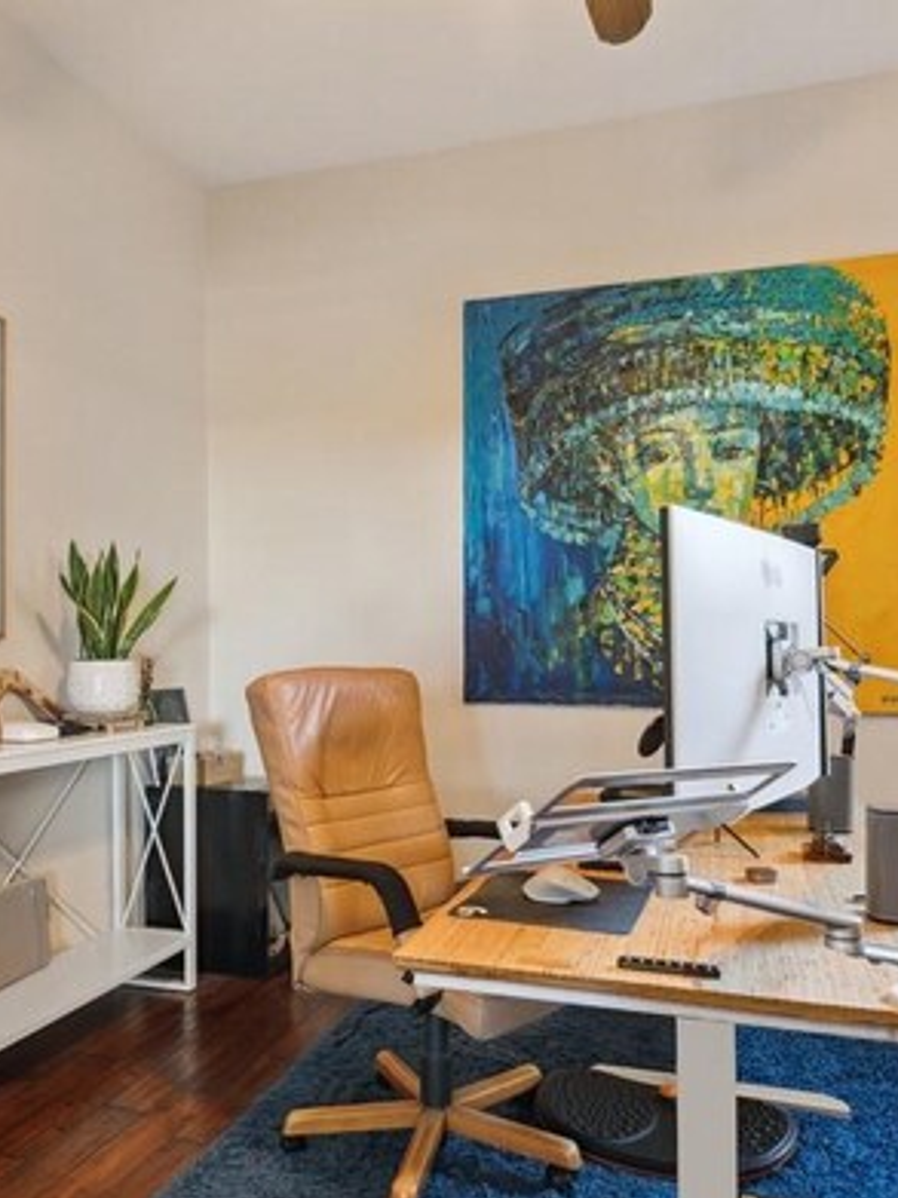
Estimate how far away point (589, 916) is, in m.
1.51
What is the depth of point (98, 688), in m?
2.74
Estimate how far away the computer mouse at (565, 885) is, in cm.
159.1
